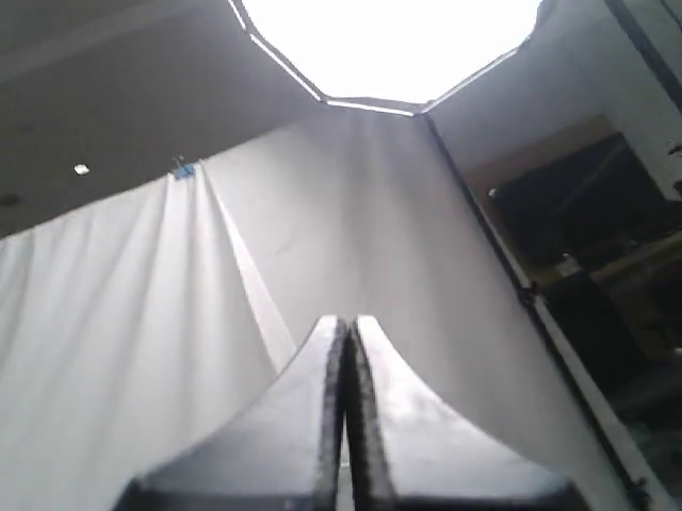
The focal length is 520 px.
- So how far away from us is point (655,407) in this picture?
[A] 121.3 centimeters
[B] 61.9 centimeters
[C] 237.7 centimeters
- C
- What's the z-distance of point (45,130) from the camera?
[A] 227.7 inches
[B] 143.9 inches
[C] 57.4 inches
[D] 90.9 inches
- D
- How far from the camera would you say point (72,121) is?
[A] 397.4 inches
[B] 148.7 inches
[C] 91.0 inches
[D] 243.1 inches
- C
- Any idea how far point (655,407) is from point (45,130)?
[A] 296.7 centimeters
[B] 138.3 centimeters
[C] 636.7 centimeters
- A
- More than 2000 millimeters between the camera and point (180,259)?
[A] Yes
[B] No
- B
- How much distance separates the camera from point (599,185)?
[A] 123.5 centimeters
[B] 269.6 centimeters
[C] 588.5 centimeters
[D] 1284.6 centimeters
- B
